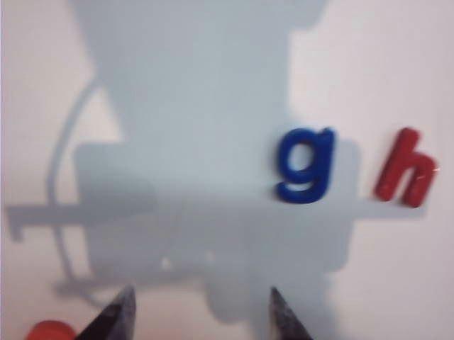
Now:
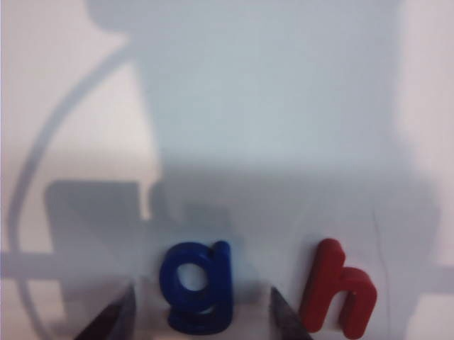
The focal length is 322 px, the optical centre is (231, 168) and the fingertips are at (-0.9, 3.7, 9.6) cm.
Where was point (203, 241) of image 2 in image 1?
[314, 127]
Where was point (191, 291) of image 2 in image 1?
[297, 170]
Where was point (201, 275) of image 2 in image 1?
[307, 156]
